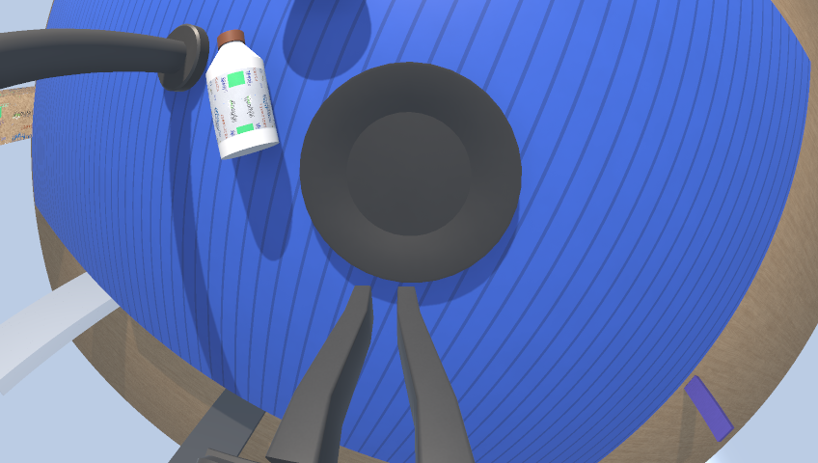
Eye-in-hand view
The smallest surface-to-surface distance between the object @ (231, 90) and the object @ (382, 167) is 27 mm.
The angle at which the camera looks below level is 70 deg.
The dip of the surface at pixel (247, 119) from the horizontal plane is 44 deg.
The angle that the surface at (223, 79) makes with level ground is 13 deg.
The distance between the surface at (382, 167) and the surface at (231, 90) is 165 mm.
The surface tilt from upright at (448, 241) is 71 deg.
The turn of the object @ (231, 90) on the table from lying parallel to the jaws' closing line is 78 deg.
